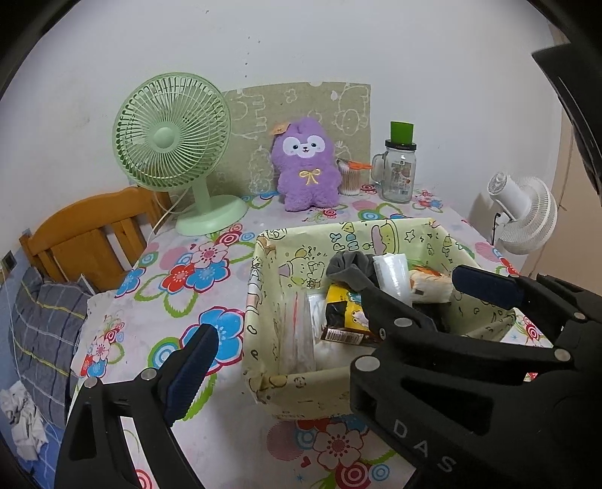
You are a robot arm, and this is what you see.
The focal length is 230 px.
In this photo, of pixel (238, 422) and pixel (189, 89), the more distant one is pixel (189, 89).
